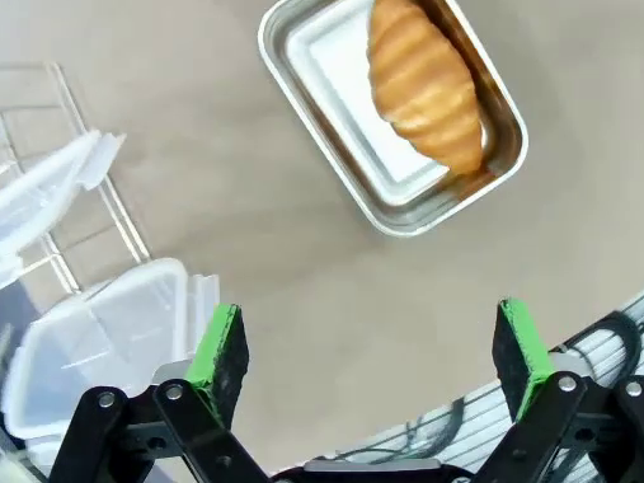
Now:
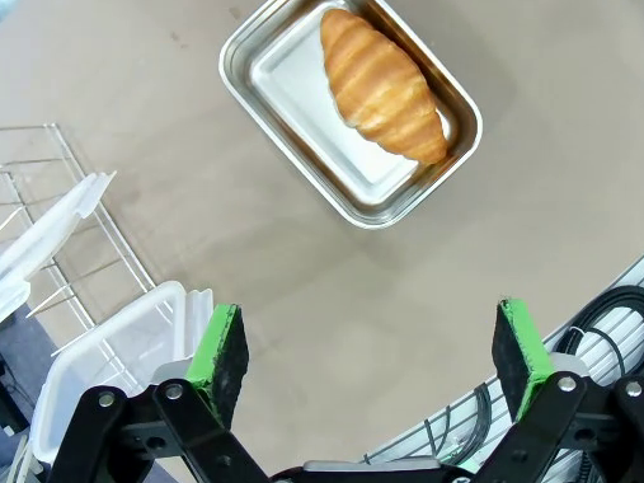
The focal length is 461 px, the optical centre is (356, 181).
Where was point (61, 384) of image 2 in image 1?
[39, 349]
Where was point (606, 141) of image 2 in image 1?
[633, 176]
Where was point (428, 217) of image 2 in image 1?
[448, 225]
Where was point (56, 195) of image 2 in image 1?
[50, 143]
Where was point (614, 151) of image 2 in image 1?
[637, 187]
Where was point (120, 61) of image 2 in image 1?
[140, 7]
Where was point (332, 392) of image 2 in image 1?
[319, 384]
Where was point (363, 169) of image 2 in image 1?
[389, 165]
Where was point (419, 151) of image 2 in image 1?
[455, 160]
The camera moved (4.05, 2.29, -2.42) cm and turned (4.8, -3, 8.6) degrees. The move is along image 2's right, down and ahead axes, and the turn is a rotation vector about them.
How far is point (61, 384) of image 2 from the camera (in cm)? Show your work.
Match in image 1: (39, 349)
Lens distortion: too large to triangulate
Estimated depth ≈ 34.2 cm
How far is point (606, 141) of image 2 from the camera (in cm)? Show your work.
Match in image 1: (633, 176)
Lens distortion: too large to triangulate
Estimated depth ≈ 38.1 cm
